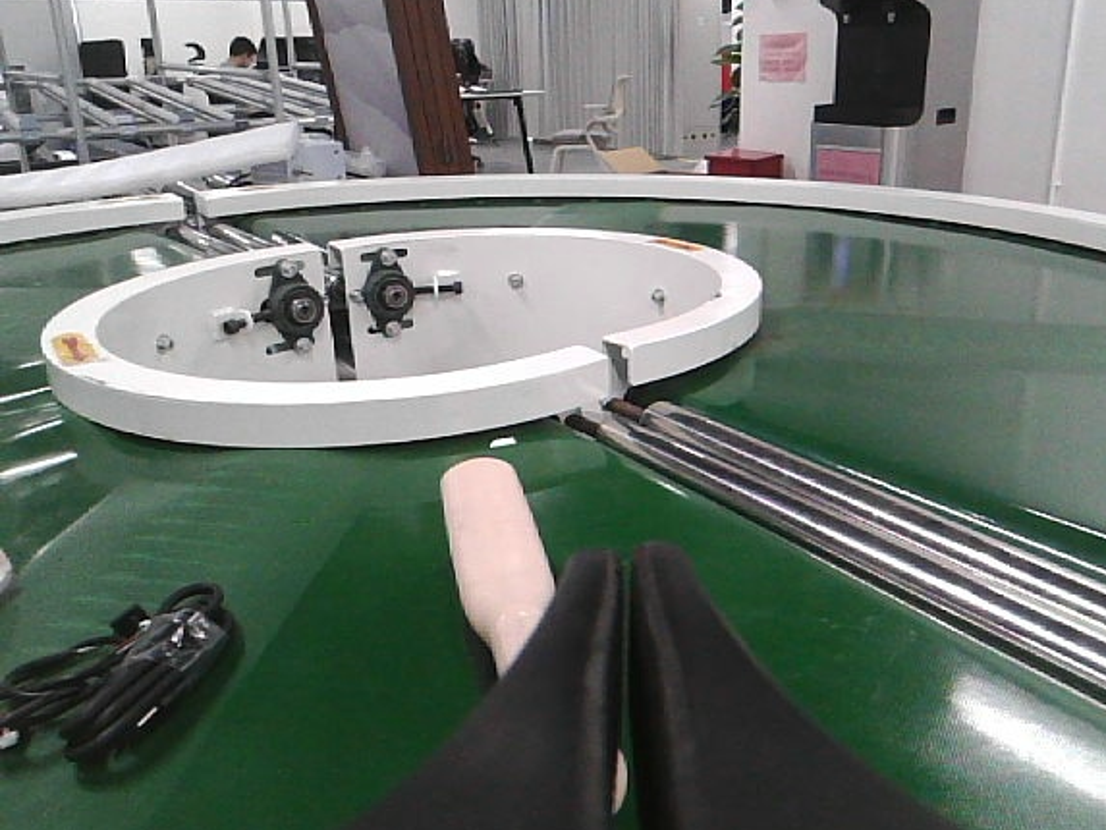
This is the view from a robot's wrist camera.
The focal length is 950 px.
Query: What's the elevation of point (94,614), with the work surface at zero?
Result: 0.0 cm
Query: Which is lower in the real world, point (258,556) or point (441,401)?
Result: Point (258,556)
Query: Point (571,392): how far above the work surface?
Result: 2.1 cm
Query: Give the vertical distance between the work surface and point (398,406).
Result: 3.1 cm
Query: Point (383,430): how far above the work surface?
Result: 1.5 cm
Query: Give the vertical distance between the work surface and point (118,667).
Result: 1.8 cm
